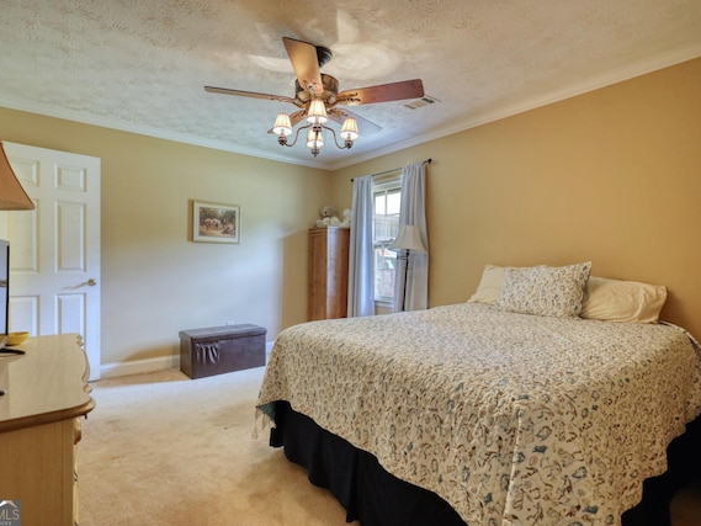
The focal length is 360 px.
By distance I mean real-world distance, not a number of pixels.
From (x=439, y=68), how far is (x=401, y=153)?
5.34 ft

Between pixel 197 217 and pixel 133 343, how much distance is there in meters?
1.47

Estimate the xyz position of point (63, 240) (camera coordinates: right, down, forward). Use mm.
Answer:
(-2568, -199, 3111)

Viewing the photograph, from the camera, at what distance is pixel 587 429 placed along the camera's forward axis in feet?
3.67

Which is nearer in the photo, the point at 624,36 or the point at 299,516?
the point at 299,516

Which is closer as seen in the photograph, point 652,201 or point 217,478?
point 217,478

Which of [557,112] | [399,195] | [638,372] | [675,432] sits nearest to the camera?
[638,372]

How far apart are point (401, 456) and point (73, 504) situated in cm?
105

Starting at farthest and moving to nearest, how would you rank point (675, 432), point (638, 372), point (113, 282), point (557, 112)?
point (113, 282) → point (557, 112) → point (675, 432) → point (638, 372)

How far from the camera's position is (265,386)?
210cm

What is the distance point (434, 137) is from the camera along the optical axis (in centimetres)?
377

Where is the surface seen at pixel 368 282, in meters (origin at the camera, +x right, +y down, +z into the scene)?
(0.22, 0.24, 4.39)

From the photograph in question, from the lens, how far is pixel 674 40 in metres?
2.22

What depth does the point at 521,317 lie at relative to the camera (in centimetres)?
246

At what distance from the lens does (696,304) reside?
2.34 m

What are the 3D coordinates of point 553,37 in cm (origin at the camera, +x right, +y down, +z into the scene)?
(119, -133, 217)

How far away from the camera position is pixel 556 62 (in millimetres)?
2443

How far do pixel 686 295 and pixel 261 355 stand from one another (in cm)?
357

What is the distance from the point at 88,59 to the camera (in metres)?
2.34

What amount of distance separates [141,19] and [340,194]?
3.23 m

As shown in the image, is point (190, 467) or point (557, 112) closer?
point (190, 467)

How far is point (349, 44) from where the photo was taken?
2.21m

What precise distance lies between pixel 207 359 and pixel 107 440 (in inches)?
50.9
